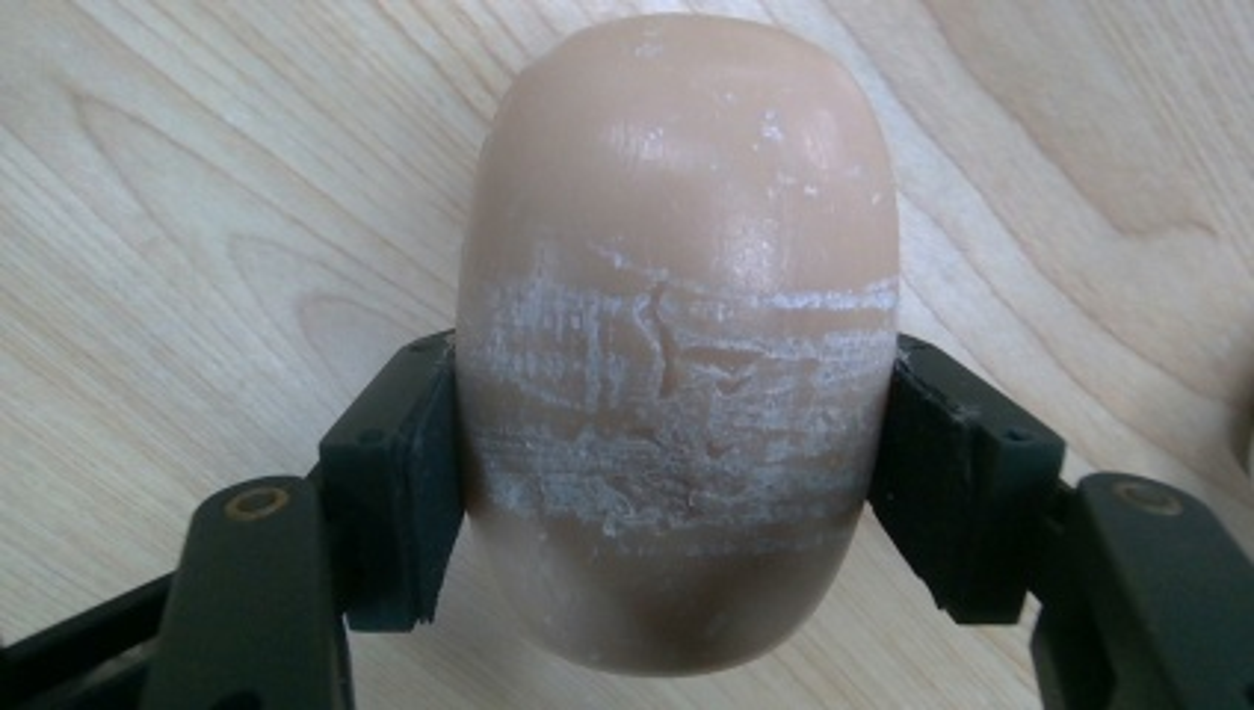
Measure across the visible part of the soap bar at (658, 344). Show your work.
Real size: about 4.9 cm
Endpoints: (456, 337), (893, 353)
Size in pixels = sqrt((893 - 456)^2 + (353 - 337)^2) = 437 px
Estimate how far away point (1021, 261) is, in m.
0.113
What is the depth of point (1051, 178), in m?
0.109
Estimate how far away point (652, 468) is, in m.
0.066
